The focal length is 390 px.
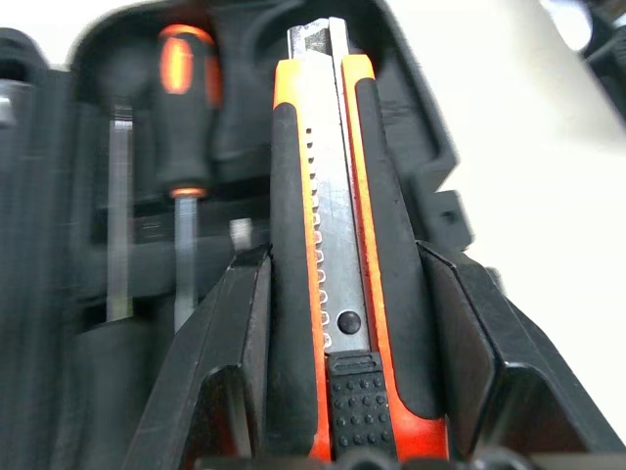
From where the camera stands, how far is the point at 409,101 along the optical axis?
0.142 meters

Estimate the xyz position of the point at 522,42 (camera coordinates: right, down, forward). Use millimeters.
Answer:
(101, -93, 183)

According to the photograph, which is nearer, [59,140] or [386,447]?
[386,447]

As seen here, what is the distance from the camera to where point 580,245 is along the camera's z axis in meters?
0.144

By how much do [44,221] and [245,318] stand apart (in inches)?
3.96

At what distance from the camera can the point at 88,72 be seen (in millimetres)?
160

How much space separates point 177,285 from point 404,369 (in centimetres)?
7.6

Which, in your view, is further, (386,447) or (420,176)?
(420,176)

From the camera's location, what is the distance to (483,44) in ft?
0.600

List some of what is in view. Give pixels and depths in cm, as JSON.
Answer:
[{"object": "orange-and-black utility knife", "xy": [332, 246], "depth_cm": 9.8}]

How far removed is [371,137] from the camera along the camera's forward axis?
0.360 ft

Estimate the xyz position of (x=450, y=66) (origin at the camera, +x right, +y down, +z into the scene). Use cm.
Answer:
(6.4, -7.9, 17.9)

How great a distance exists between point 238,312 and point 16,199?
0.371 feet

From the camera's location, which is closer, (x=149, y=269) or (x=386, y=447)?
(x=386, y=447)

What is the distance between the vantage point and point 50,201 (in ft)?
0.432

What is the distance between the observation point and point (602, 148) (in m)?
0.159

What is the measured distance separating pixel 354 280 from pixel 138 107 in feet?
0.408

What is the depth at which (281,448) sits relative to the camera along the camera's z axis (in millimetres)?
74
